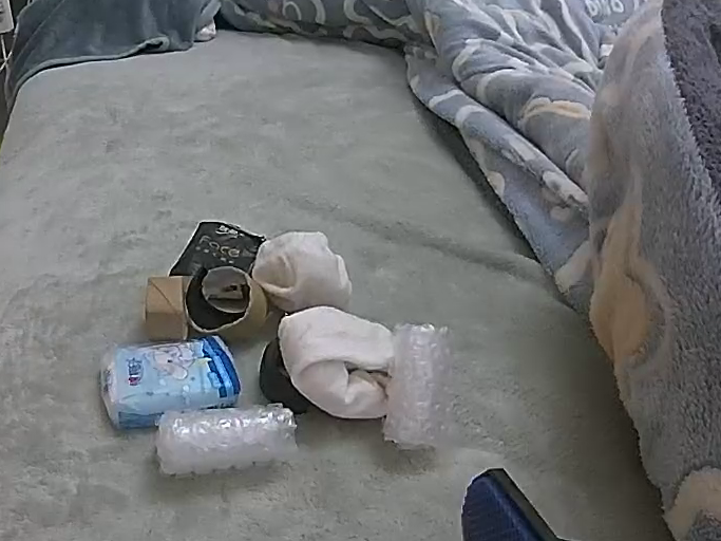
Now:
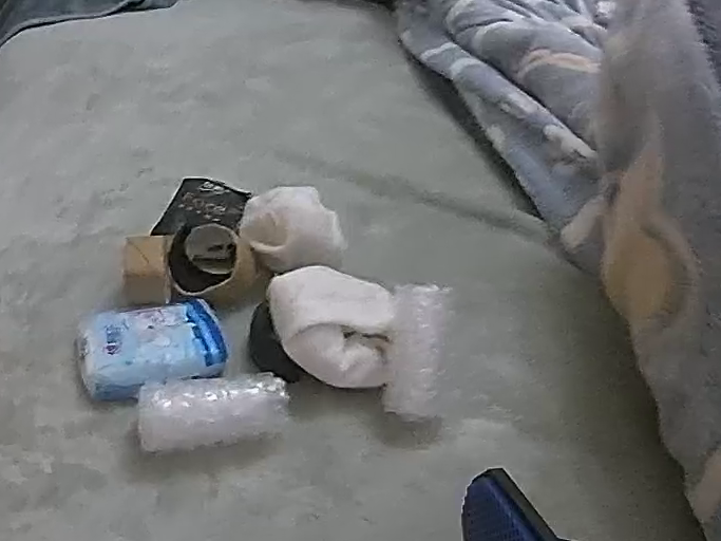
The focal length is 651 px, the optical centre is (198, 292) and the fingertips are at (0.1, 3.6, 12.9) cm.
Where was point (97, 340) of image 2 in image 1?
[120, 372]
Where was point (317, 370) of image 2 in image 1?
[322, 402]
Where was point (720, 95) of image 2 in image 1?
[694, 148]
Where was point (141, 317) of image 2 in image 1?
[161, 352]
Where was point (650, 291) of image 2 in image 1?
[631, 329]
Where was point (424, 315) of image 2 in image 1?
[422, 353]
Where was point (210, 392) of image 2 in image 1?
[224, 421]
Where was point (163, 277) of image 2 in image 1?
[180, 315]
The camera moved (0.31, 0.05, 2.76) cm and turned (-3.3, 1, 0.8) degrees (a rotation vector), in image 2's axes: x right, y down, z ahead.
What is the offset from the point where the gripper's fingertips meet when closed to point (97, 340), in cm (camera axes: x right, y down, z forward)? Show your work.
In image 1: (120, 372)
Lens distortion: small
Without the rotation = (120, 372) rotated by (3.3, -1, -0.8) degrees = (110, 335)
Parallax in x = 110 - 97 = 13 px
Pixels from centre = 110 - 198 = -88 px
Depth = (focal length * move right - pixels from centre * move ahead) / parallax = (651 * 0.31 - (-88) * 2.76) / 13 = (201.81 - (-242.88)) / 13 = 444.69 / 13 = 34.2 cm
Right of the camera = (x - centre x) * depth / focal length = (97 - 198) * 34.2 / 651 = -5.3 cm
Down from the camera = (y - centre y) * depth / focal length = (340 - 292) * 34.2 / 651 = 2.5 cm
From the fingertips = (right, down, depth) - fingertips = (-5.3, 2.5, 34.2) - (0.1, 3.6, 12.9) = (-5.4, -1.1, 21.3) cm
Would the fingertips close on that exact spot? no
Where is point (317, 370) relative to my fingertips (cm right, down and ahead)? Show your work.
In image 1: (322, 402)
Lens distortion: small
Without the rotation = (322, 402) rotated by (3.3, -1, -0.8) degrees = (311, 362)
Parallax in y = 362 - 370 = -8 px, too small to triangulate
Depth ≈ 29.8 cm
Right of the camera = (x - centre x) * depth / focal length = (317 - 198) * 29.8 / 651 = 5.4 cm
Down from the camera = (y - centre y) * depth / focal length = (370 - 292) * 29.8 / 651 = 3.6 cm
From the fingertips = (right, down, depth) - fingertips = (5.4, 3.6, 29.8) - (0.1, 3.6, 12.9) = (5.3, 0.0, 16.9) cm
Would the fingertips close on that exact spot? no
